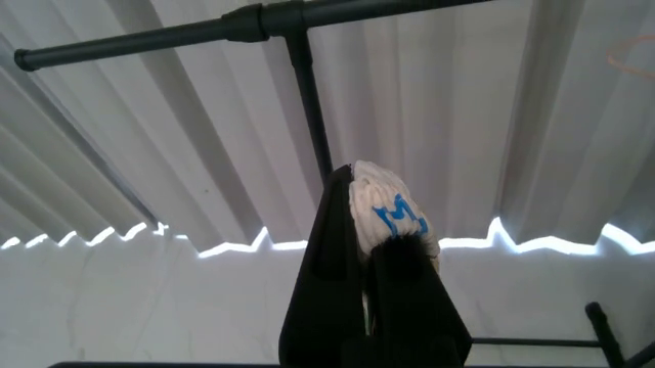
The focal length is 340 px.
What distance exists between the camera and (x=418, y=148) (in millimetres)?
1031

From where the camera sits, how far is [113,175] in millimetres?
1403

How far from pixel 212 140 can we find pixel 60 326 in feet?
3.655

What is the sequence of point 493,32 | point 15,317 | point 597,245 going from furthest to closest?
1. point 15,317
2. point 597,245
3. point 493,32

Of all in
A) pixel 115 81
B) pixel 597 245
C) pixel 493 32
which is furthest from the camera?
pixel 597 245

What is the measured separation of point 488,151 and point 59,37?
124.7 centimetres

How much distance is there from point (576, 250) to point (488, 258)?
0.311 m

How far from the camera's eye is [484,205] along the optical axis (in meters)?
1.172

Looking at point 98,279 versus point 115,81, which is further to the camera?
point 98,279

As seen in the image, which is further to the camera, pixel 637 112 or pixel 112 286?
pixel 112 286

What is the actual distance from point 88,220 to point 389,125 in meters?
1.543

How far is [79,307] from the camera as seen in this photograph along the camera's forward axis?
1.465m

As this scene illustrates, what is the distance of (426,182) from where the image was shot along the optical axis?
1.128 m

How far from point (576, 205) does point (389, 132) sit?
701mm

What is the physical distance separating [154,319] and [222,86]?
1.020 m

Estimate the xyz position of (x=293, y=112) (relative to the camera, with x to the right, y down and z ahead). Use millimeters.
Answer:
(-90, -218, 973)

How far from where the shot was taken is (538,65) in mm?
806

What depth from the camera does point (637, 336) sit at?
3.313 ft

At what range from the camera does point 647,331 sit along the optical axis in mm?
1010

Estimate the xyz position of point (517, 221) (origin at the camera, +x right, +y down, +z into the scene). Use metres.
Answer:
(0.705, 0.124, 1.202)

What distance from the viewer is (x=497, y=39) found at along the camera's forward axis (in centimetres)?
76.9

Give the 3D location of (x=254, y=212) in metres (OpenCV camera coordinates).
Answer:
(-0.299, 0.107, 1.428)

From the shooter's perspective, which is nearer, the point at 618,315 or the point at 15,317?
the point at 618,315
